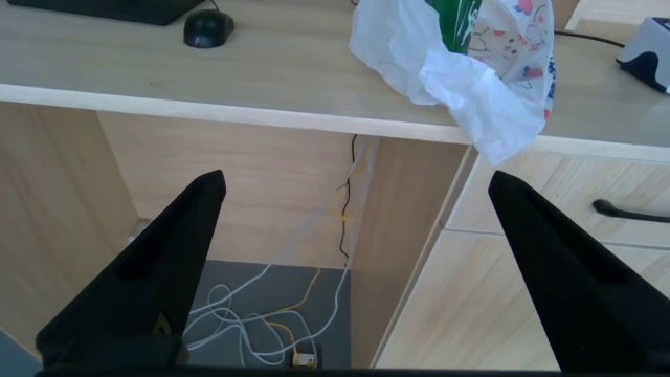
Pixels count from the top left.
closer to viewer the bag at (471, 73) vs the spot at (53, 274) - the bag at (471, 73)
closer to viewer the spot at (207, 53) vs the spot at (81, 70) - the spot at (81, 70)
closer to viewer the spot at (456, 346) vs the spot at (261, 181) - the spot at (456, 346)
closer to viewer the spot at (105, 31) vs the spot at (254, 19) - the spot at (105, 31)
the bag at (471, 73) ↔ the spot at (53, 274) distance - 95.0 cm
